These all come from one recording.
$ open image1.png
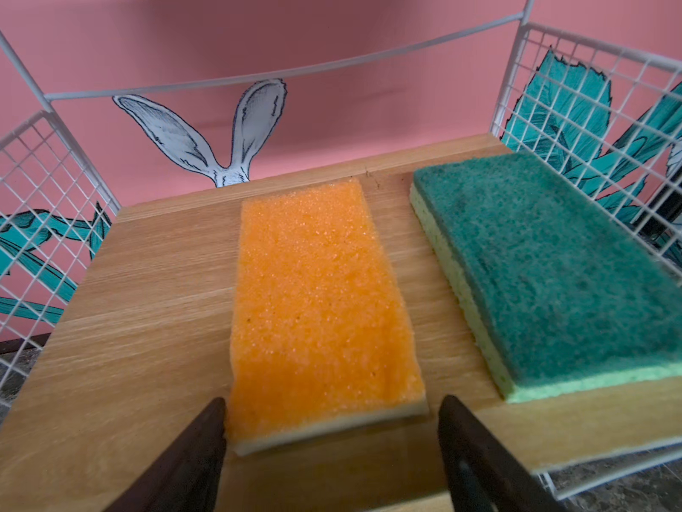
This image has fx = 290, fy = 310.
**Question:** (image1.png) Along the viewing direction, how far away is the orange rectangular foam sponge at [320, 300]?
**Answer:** 11.7 centimetres

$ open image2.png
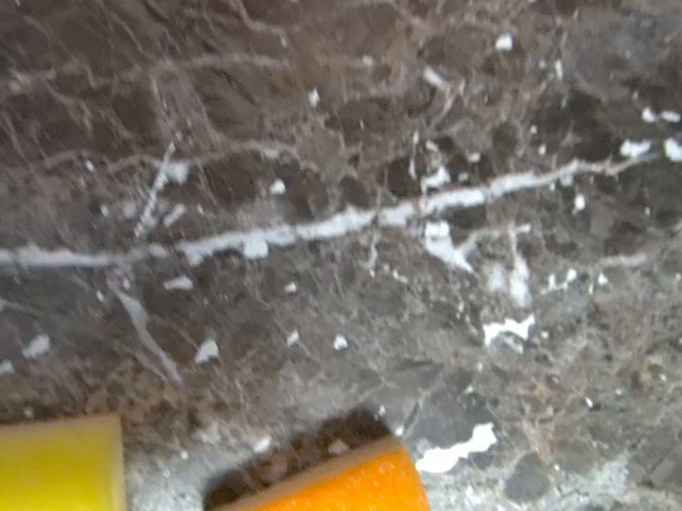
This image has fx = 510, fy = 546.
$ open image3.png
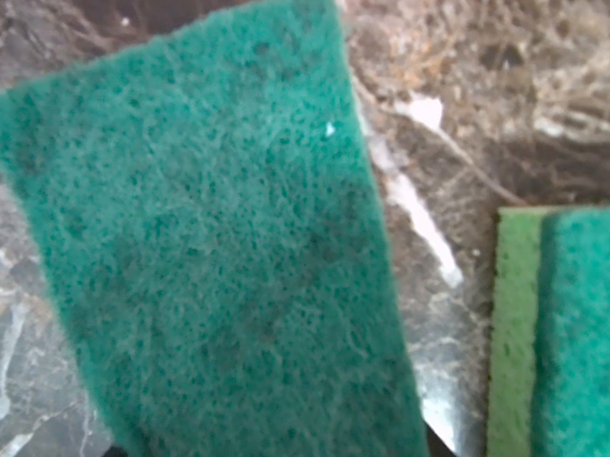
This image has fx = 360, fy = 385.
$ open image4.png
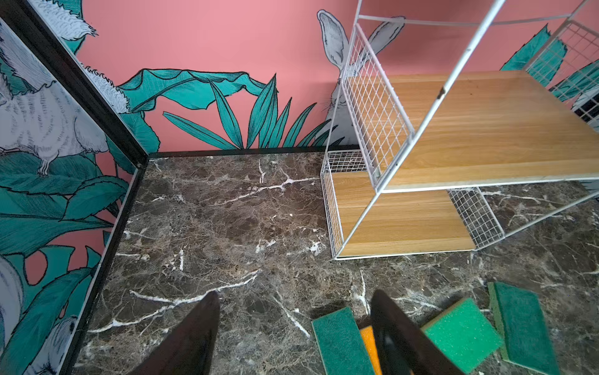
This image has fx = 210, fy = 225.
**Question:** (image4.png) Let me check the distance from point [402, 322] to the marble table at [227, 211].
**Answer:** 44.3 centimetres

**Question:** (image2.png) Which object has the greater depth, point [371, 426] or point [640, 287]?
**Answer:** Point [640, 287]

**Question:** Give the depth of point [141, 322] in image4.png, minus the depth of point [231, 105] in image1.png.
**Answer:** 6.5 centimetres

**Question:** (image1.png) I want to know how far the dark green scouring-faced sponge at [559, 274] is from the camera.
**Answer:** 11.3 centimetres

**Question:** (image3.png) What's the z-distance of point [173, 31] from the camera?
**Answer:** 8.4 centimetres

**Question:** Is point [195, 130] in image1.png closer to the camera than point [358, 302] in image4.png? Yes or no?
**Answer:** Yes

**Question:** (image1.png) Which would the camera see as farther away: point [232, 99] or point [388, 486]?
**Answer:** Point [232, 99]

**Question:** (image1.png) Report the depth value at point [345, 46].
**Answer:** 27.7 centimetres

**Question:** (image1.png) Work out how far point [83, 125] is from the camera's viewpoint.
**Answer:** 27.7 centimetres

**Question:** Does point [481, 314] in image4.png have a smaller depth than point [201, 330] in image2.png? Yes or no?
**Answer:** No

